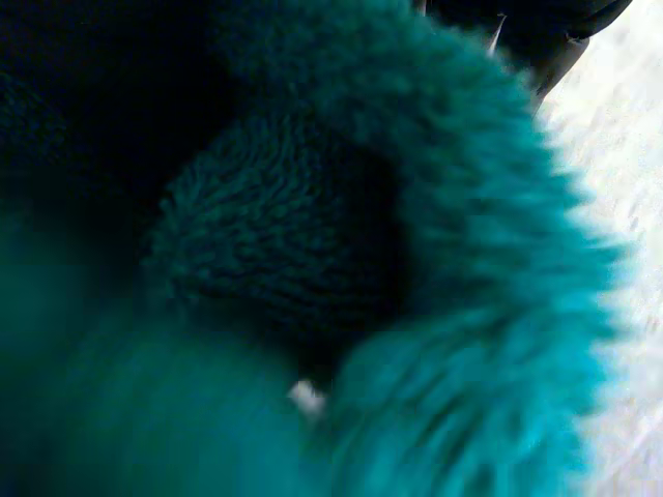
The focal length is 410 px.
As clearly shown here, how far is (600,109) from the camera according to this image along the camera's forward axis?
0.537 meters

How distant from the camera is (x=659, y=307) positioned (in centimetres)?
57.4

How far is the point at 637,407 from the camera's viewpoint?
1.908ft

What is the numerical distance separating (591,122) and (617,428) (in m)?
0.433

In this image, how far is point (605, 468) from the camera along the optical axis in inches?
22.92

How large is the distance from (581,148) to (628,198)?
0.327 ft

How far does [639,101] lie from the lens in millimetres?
545

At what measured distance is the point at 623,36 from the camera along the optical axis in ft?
1.763

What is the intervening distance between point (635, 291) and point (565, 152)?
8.83 inches

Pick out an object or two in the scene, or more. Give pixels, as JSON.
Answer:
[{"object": "fleecy cloth", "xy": [414, 312]}]

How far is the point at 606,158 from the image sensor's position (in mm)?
545

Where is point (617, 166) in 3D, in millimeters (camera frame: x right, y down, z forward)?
(393, -107, 548)

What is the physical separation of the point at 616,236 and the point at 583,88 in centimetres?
20.5

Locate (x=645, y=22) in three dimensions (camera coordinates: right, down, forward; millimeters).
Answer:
(425, -298, 541)

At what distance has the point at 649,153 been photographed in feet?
1.817
